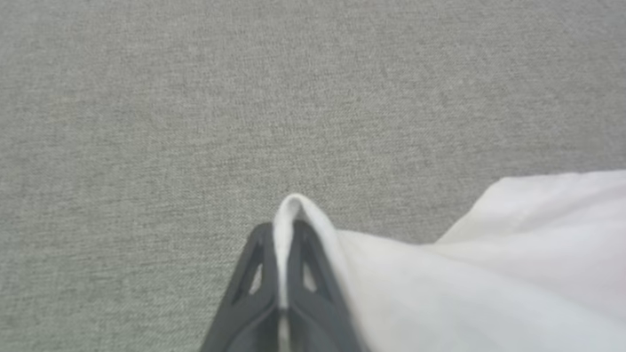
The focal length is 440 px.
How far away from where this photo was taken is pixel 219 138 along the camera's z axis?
0.176 metres

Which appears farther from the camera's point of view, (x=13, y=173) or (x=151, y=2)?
(x=151, y=2)

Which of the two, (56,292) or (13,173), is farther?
(13,173)

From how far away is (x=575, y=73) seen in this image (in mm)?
197

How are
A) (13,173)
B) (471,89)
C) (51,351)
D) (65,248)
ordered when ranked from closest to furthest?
(51,351) < (65,248) < (13,173) < (471,89)

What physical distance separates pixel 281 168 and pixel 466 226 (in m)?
0.070

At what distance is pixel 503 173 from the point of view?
0.164 m

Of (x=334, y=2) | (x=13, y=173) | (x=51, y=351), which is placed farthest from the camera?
(x=334, y=2)

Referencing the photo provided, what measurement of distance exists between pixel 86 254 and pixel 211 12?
0.147m

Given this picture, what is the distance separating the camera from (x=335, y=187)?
6.33 inches

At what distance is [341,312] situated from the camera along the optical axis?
76 millimetres

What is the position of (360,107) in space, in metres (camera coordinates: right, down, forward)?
(0.020, -0.029, 0.186)

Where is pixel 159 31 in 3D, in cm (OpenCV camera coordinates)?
(-7.8, -7.4, 22.5)

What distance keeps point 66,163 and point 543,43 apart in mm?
219

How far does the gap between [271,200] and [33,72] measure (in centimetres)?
14.2

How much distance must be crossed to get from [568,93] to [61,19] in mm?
257

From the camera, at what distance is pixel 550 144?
172mm

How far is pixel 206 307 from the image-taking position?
13.4 centimetres

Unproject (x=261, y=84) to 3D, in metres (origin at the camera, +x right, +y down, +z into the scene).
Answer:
(-0.023, -0.040, 0.196)

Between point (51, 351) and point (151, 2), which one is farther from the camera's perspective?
point (151, 2)

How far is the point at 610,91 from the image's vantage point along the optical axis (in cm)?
18.9

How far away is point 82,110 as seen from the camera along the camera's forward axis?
188 mm
